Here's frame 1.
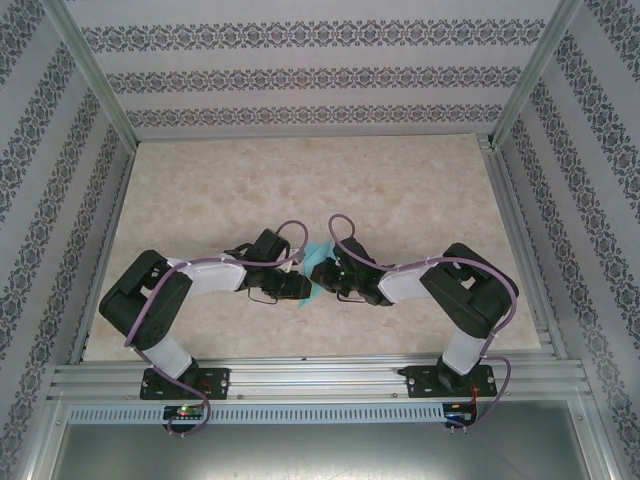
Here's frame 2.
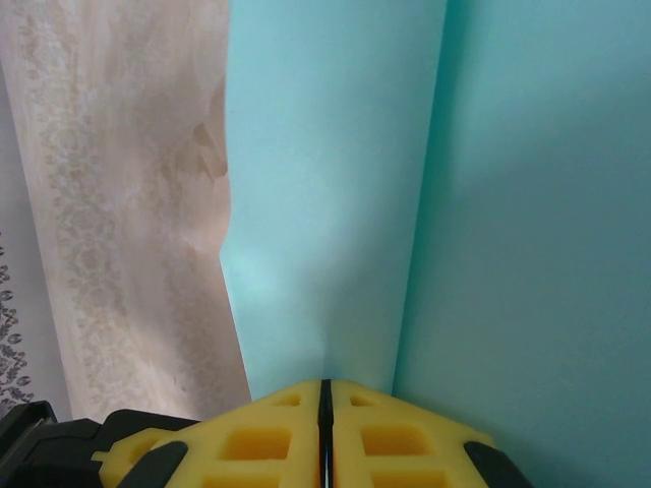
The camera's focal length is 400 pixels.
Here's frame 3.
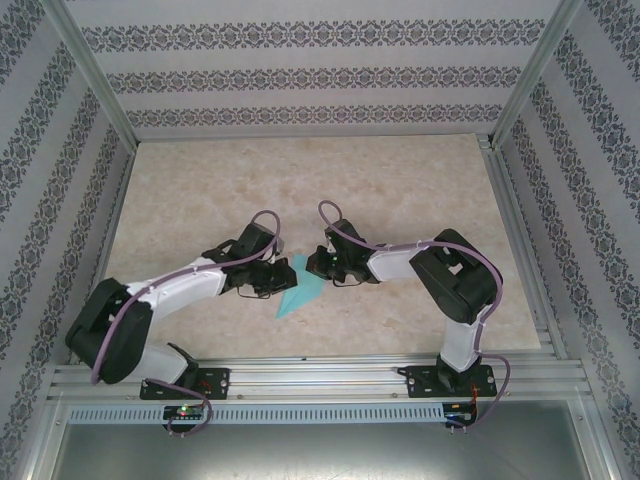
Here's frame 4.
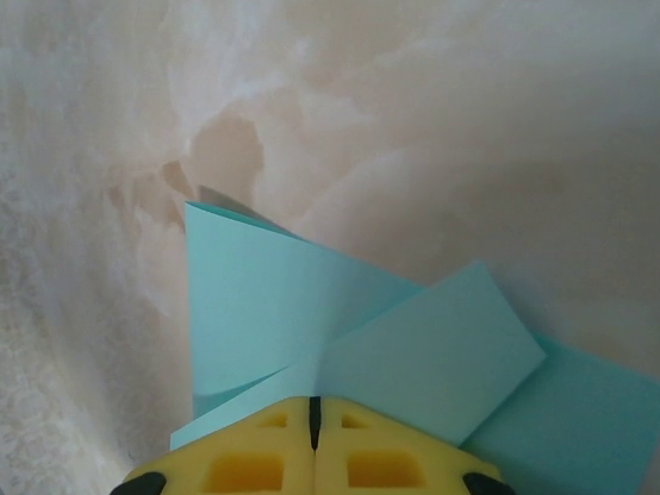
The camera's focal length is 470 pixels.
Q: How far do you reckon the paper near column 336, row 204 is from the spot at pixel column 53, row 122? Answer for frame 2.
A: 0.336 meters or so.
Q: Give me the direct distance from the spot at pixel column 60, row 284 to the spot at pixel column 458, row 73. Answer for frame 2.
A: Around 0.479 meters, point to point.
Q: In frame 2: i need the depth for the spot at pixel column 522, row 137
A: Around 0.061 meters.
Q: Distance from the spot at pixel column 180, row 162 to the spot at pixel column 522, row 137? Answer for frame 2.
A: It's about 0.126 meters.
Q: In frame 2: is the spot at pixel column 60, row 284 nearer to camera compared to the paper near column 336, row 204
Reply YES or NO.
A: NO
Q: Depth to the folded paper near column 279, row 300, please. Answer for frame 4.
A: It's roughly 0.095 meters from the lens.
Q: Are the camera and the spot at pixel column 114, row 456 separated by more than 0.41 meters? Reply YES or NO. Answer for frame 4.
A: NO
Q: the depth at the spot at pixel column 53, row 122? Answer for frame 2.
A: The camera is 0.320 meters from the spot at pixel column 53, row 122.
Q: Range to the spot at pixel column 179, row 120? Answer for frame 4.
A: Close to 0.110 meters.
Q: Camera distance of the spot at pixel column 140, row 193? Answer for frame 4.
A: Estimated at 0.130 meters.
